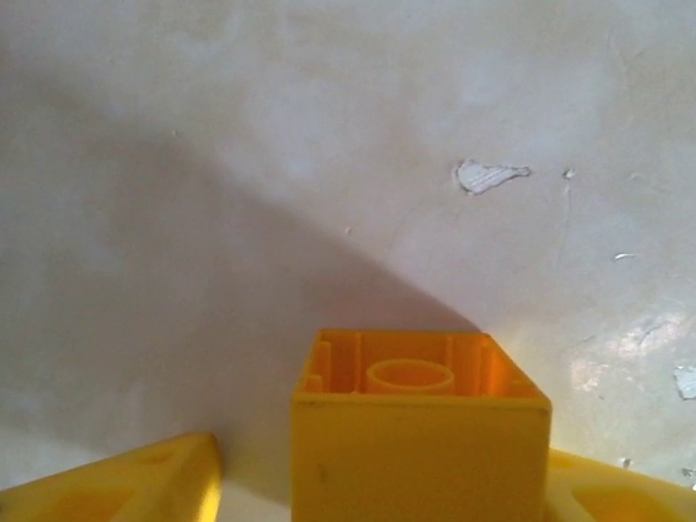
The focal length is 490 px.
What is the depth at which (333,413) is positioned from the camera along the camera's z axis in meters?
0.058

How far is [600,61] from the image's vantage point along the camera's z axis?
83mm

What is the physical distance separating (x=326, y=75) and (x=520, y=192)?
0.128ft

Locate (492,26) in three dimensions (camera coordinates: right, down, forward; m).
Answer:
(0.024, -0.039, 0.083)

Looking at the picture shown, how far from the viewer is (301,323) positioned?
90 millimetres

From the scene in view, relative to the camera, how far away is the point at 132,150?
8.8 cm

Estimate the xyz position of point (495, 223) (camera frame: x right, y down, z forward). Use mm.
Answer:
(26, -7, 87)

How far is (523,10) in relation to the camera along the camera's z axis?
0.271ft

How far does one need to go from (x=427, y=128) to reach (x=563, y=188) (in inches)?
1.02

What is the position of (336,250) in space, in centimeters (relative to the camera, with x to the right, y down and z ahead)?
(-0.2, -0.2, 8.8)

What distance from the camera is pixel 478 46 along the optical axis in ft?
0.274

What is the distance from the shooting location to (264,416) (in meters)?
0.093

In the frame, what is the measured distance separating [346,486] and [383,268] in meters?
0.040

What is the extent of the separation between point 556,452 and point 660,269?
37 mm

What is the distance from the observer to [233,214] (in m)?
0.088

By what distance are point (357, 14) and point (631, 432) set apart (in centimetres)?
9.0

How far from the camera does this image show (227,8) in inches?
3.33
